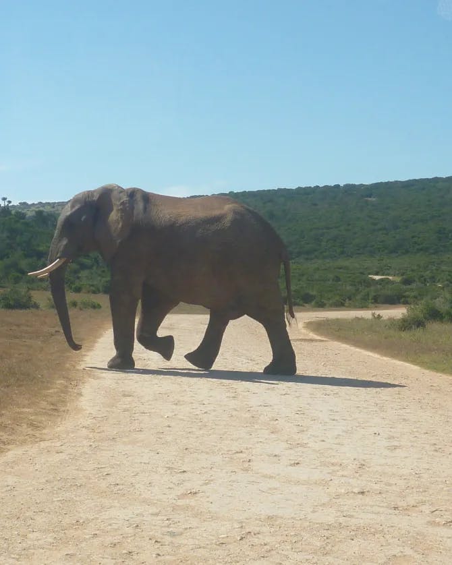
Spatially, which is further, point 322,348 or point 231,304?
point 322,348

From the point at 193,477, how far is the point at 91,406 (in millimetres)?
3665

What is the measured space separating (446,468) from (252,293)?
7331 mm

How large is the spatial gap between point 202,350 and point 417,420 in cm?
549

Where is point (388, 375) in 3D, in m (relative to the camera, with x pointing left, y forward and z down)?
(-2.71, 15.48, 1.56)

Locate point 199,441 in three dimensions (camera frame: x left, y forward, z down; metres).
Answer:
(0.24, 8.47, 1.45)

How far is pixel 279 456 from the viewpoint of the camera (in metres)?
7.90

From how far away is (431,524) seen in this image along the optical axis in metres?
5.89

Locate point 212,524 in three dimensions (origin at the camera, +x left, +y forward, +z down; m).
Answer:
(0.08, 5.78, 1.51)

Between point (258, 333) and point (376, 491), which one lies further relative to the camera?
point (258, 333)

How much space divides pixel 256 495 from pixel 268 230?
865cm

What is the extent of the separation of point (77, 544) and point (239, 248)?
31.1 ft

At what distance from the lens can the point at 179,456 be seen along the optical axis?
25.5 ft

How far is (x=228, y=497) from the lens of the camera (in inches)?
253

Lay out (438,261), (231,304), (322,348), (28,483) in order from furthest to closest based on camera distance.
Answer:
(438,261) → (322,348) → (231,304) → (28,483)

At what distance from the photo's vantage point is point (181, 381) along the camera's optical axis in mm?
12875

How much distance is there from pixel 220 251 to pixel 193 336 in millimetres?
10223

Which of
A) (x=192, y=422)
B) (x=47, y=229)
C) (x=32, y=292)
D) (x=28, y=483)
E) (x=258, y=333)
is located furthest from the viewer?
(x=47, y=229)

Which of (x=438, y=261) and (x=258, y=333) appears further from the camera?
(x=438, y=261)

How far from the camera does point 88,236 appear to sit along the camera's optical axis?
1530 centimetres

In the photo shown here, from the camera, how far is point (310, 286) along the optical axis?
55.1m

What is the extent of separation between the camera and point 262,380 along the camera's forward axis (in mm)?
13562

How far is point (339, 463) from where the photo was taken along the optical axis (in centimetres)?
763
